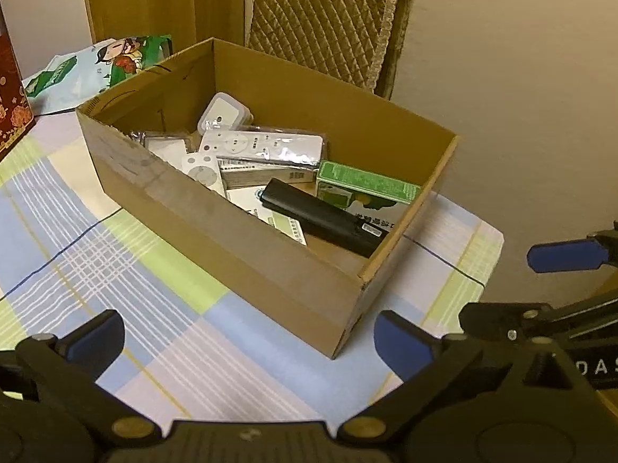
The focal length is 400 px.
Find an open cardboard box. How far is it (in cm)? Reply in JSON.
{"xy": [238, 246], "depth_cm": 31.3}
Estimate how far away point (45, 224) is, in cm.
43.6
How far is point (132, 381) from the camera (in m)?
0.319
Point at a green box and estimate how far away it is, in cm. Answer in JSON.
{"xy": [368, 182], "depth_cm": 39.8}
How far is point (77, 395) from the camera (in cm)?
6.5
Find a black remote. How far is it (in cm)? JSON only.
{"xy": [320, 215], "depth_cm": 40.5}
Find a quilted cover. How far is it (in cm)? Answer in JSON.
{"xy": [323, 7], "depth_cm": 84.0}
